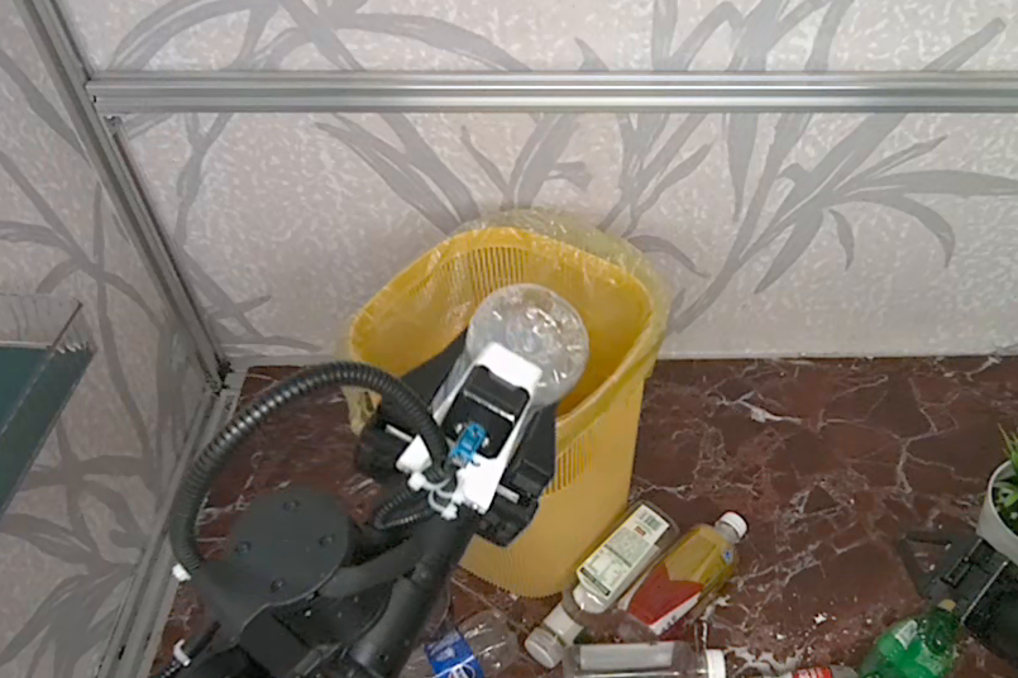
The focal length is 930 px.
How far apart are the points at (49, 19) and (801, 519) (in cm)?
91.6
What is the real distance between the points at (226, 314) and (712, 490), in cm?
66.6
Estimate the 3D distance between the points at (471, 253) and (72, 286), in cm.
42.4
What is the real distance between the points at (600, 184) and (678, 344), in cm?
26.5
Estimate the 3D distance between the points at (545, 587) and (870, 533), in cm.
37.6
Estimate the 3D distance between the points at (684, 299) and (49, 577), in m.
0.78
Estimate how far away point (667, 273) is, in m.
1.17
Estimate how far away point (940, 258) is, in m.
1.17
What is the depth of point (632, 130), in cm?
101.9
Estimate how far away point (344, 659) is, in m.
0.44
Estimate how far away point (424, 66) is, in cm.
96.2
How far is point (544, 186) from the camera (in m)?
1.07
